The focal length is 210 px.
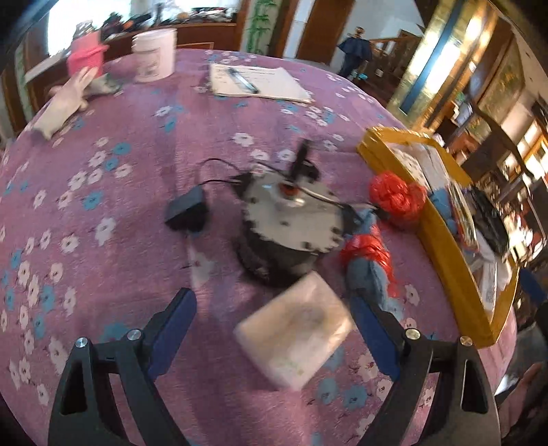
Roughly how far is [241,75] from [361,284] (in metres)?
0.417

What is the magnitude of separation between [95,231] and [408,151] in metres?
0.420

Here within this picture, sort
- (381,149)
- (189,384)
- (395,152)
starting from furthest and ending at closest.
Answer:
1. (395,152)
2. (381,149)
3. (189,384)

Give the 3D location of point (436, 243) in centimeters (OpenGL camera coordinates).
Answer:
(17.7, -1.3, -17.8)

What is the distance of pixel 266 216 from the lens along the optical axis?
0.344ft

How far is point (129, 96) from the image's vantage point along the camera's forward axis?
241mm

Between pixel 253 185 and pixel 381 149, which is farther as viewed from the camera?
pixel 381 149

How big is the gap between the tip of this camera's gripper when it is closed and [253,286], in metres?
0.014

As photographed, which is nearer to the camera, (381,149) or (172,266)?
(172,266)

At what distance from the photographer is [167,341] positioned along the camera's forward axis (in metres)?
0.073

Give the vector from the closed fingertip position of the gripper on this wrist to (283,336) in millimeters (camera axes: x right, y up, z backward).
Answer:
(6, -23, 24)

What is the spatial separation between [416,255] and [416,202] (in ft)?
0.183

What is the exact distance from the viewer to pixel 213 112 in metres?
0.239

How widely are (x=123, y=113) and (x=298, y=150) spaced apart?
0.953ft

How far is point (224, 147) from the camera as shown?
20.4 centimetres

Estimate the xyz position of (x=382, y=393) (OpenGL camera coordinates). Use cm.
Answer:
(8.4, -12.4, -10.9)

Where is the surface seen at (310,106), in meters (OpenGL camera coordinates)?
(0.065, 0.219, -0.317)

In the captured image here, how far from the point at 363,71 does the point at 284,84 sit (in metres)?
3.425

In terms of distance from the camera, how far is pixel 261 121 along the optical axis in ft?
0.808

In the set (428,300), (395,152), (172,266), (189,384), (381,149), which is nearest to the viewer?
(189,384)

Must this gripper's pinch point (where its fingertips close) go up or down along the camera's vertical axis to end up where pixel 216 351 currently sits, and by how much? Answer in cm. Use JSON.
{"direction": "down", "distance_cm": 3.7}

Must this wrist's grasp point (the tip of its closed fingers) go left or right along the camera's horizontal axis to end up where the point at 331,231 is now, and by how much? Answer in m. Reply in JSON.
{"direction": "right", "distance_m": 0.031}

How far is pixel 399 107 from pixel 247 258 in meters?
2.325

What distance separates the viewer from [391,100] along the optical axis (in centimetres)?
164.2

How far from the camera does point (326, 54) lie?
3.389m

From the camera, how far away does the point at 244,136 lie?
220mm

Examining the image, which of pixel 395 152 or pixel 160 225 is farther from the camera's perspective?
pixel 395 152
